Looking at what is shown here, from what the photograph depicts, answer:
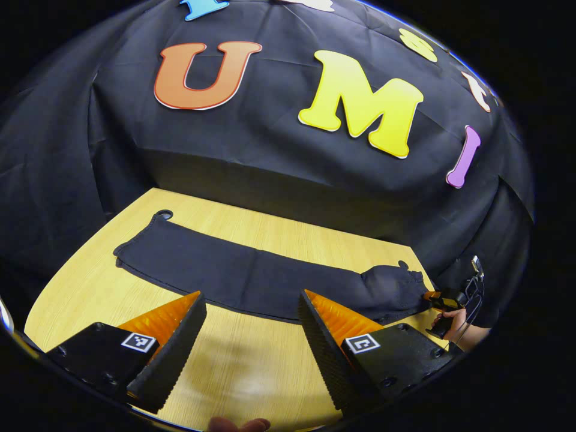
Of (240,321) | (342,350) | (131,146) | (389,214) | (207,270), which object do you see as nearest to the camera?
(342,350)

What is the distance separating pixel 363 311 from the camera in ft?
1.266

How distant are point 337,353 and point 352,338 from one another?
0.011 metres

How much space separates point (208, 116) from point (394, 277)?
2.406 ft

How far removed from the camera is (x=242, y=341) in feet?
0.835

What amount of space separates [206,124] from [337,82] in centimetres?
38.8

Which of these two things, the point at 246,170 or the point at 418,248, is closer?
the point at 246,170

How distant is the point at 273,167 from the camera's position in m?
0.526

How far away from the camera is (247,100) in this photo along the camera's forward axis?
1.378 ft

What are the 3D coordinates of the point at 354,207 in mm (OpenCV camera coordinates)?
(229, -32, 629)

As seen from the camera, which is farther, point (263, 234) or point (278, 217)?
point (278, 217)

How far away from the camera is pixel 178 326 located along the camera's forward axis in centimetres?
7.9

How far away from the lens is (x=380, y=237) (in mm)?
737

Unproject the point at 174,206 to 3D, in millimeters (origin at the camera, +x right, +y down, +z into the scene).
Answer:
(-355, -38, 531)

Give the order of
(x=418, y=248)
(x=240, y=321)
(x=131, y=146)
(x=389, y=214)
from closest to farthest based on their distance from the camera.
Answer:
(x=240, y=321)
(x=131, y=146)
(x=389, y=214)
(x=418, y=248)

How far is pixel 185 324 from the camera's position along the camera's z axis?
8.6 centimetres

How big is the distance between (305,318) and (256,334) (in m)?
0.225

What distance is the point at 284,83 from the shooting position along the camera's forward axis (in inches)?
15.71

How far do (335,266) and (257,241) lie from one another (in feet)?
0.780

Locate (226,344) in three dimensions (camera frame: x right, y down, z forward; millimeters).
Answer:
(-92, 243, 240)

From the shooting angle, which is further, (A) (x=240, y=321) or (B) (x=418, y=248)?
(B) (x=418, y=248)

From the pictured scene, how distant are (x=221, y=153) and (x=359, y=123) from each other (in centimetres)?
39.9

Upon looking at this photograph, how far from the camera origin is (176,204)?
1.765 ft
